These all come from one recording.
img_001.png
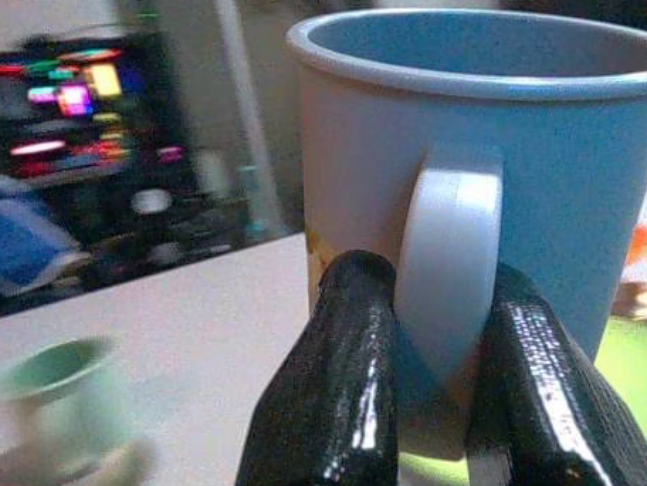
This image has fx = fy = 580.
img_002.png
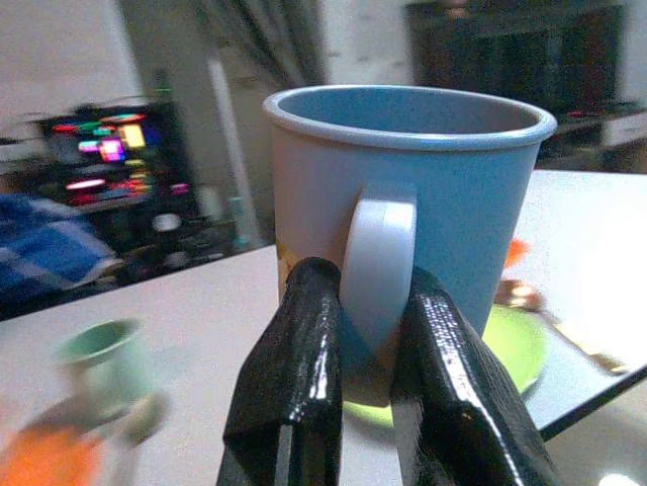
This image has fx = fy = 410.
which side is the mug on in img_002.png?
left

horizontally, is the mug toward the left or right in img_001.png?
left

